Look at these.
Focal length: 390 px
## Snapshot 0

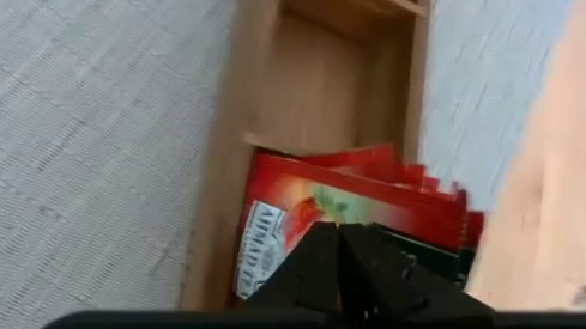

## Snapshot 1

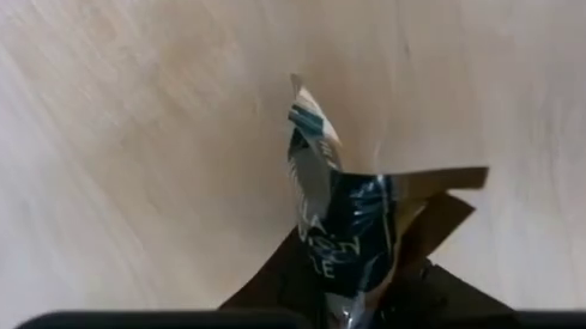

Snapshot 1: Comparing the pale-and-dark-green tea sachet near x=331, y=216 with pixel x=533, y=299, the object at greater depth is pixel x=533, y=299.
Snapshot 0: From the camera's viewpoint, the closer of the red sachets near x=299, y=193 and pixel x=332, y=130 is the red sachets near x=299, y=193.
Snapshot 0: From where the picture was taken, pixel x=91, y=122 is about 160 millimeters away.
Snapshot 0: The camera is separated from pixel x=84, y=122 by 159 millimeters.
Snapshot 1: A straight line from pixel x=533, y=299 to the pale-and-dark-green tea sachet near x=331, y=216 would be 95 millimeters long.
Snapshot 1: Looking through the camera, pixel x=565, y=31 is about 82 millimeters away.
